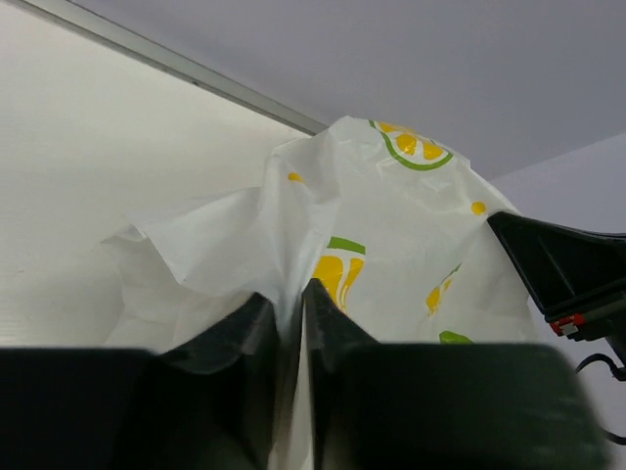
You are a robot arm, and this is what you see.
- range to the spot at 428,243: 25.9cm
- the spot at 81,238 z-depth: 29.5cm
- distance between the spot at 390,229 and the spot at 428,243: 3.7cm
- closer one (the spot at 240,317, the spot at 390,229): the spot at 240,317
